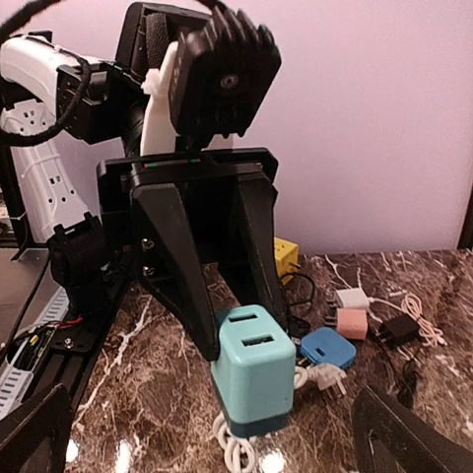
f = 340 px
the light blue plug at <253, 369> offset from fingertips along pointing direction:
2 cm
the light blue plug at <253, 369> left-right relation to gripper:
Right
